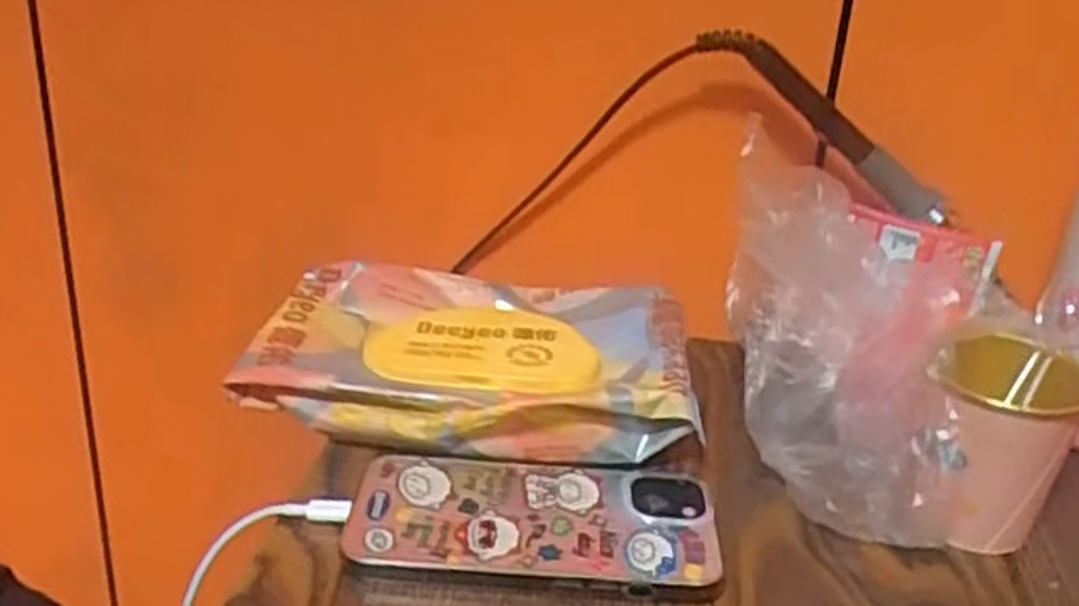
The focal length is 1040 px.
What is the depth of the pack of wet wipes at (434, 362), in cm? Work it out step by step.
Opposite edges: (223, 381), (701, 420)
Real size ≈ 23.8 cm
Size in the image = √((701 − 223)² + (420 − 381)²) = 480 px
Distance from the camera = focal length × real size ÷ size in the image = 1040 × 23.8 ÷ 480 = 51.6 cm
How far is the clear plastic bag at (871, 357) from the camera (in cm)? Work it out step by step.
Opposite edges: (752, 117), (944, 544)
Real size ≈ 21.4 cm
Size in the image = √((944 − 752)² + (544 − 117)²) = 468 px
Distance from the camera = focal length × real size ÷ size in the image = 1040 × 21.4 ÷ 468 = 47.6 cm
